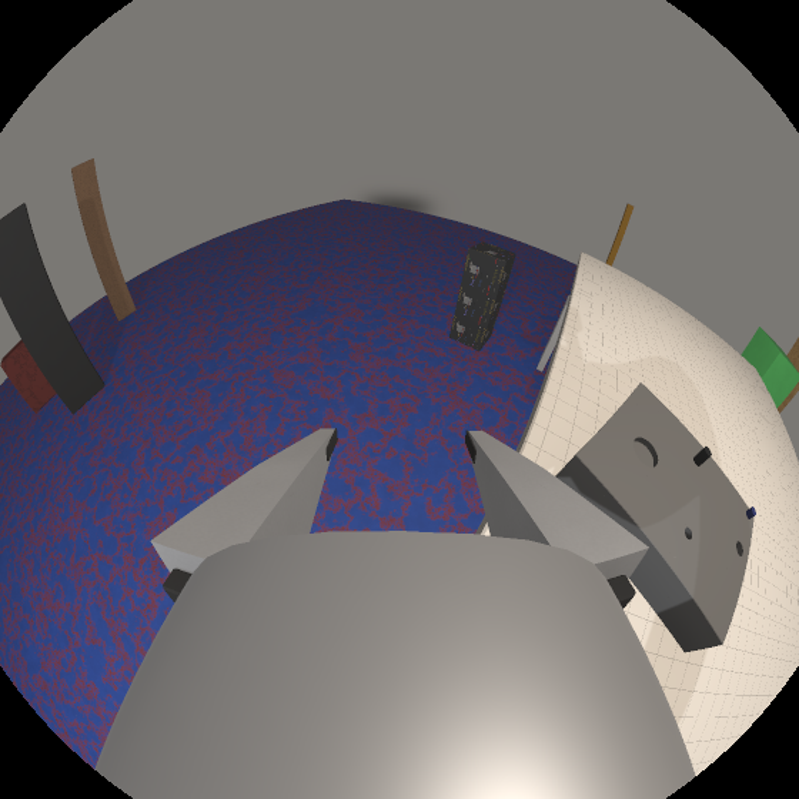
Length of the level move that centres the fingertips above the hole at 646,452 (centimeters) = 19.4
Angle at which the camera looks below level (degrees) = 48
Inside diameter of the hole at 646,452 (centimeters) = 2.8
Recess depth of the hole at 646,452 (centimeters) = 0.6
